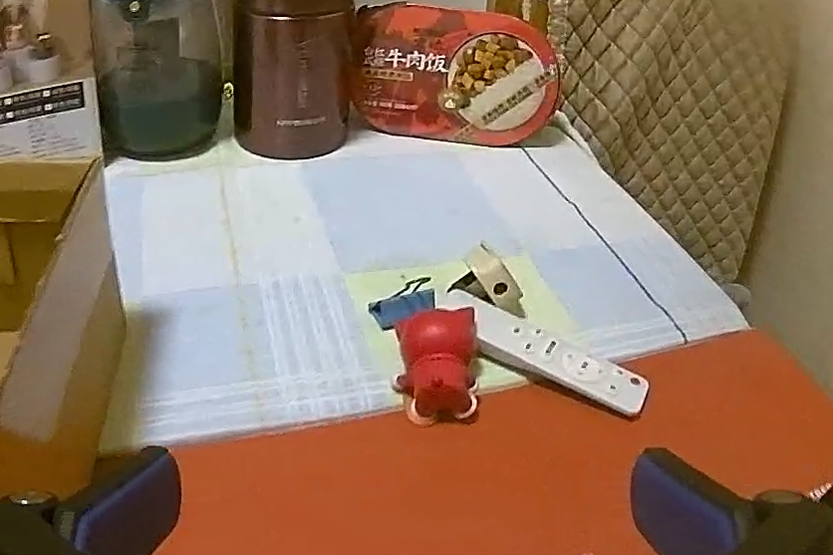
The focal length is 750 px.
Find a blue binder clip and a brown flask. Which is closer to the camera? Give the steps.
Blue binder clip: at (392, 307), depth ≈ 49.4 cm
Brown flask: at (295, 40), depth ≈ 62.1 cm
Compare the depths: 49.4 < 62.1
Closer: blue binder clip
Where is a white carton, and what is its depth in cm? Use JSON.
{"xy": [20, 62], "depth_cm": 53.9}
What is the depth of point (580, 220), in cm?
63.3
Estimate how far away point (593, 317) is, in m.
0.523
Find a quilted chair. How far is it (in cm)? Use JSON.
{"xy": [667, 81], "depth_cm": 85.2}
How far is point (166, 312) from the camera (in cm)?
49.3
